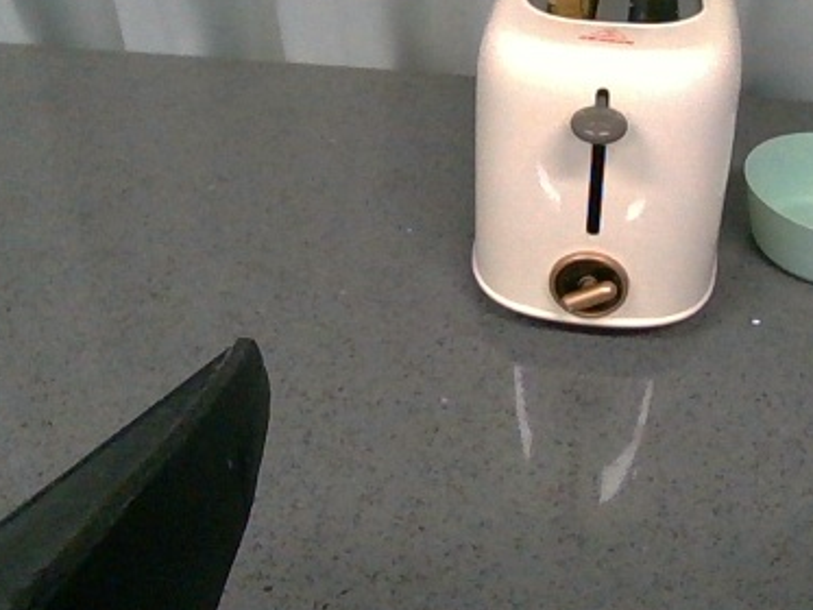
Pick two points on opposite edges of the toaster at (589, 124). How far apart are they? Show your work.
Actual size ≈ 12.0 cm
Opposite edges: (475, 115), (731, 136)
Size in the image = √((731 − 475)² + (136 − 115)²) = 257 px
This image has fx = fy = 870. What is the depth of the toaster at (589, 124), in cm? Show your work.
Distance from the camera = focal length × actual size ÷ size in the image = 870 × 12.0 ÷ 257 = 40.6 cm
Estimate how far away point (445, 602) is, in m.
0.332
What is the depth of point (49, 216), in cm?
55.4
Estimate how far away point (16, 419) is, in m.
0.407
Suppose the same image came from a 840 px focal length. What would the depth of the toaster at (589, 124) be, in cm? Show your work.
Distance from the camera = focal length × actual size ÷ size in the image = 840 × 12.0 ÷ 257 = 39.2 cm
